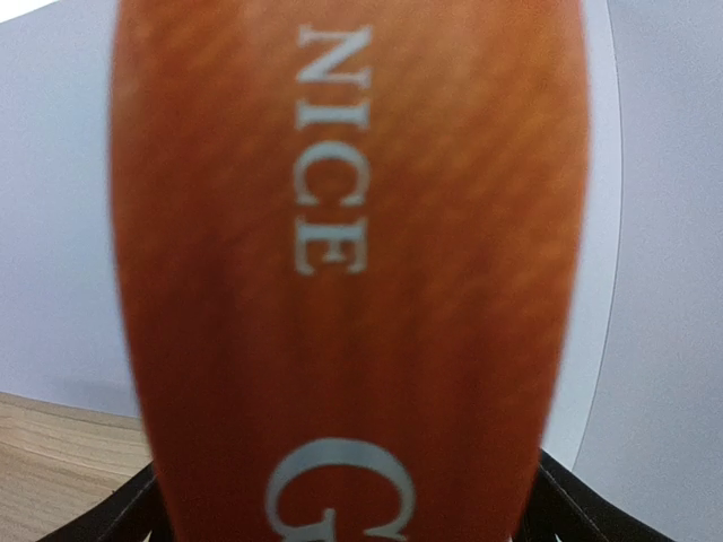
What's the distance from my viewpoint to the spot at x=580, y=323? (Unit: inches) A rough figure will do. Close to 15in.
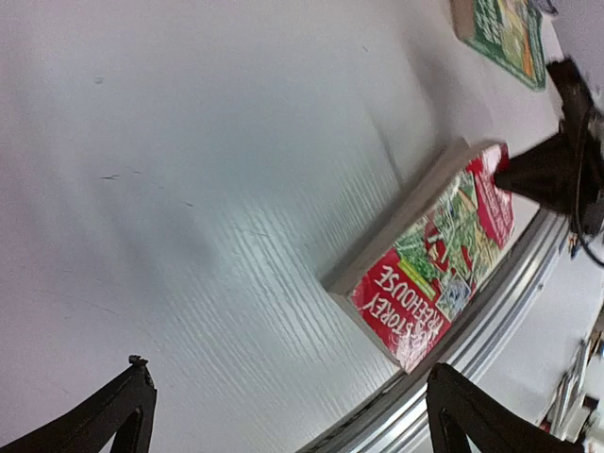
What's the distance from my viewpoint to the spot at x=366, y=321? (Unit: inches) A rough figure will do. Close to 9in.
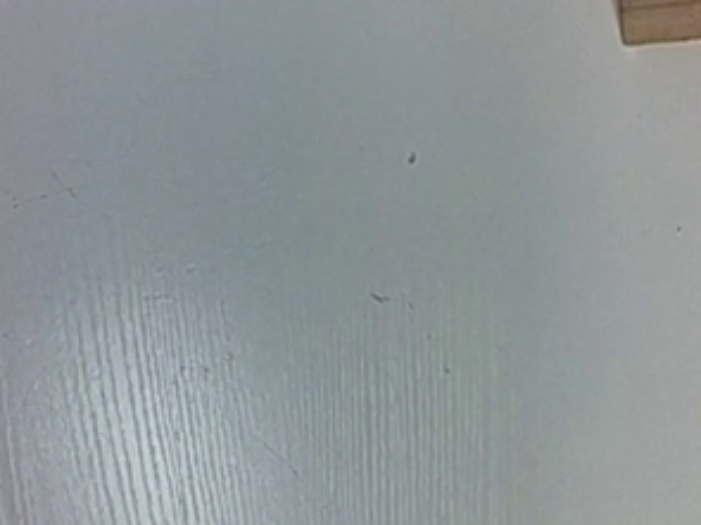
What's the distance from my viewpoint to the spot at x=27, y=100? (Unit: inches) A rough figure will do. Close to 10in.
